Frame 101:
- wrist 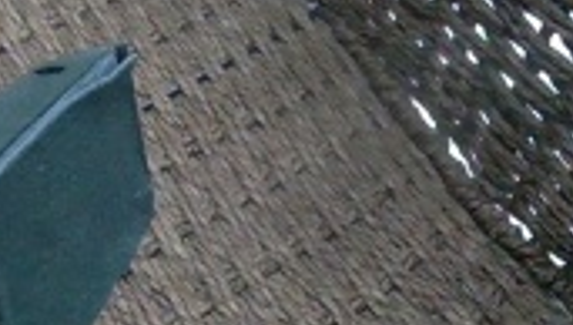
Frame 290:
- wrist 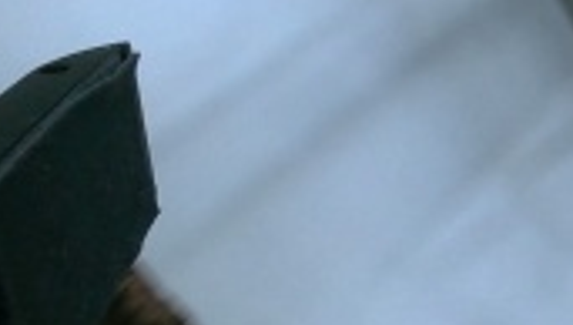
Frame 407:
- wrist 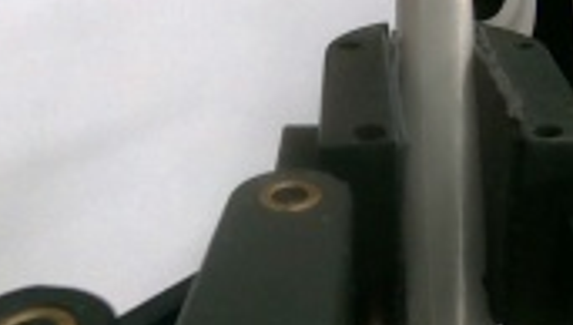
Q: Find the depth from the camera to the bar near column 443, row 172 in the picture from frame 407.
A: approximately 9.7 centimeters
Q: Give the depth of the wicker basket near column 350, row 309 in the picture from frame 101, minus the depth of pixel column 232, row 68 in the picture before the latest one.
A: -9.0 centimeters
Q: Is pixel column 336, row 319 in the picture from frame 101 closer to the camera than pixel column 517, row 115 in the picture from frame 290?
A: yes
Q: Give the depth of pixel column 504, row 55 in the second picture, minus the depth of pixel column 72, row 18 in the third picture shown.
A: -7.2 centimeters
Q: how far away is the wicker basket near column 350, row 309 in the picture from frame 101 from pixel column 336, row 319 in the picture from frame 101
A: approximately 0.5 centimeters
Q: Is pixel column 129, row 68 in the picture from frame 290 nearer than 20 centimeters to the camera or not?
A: yes
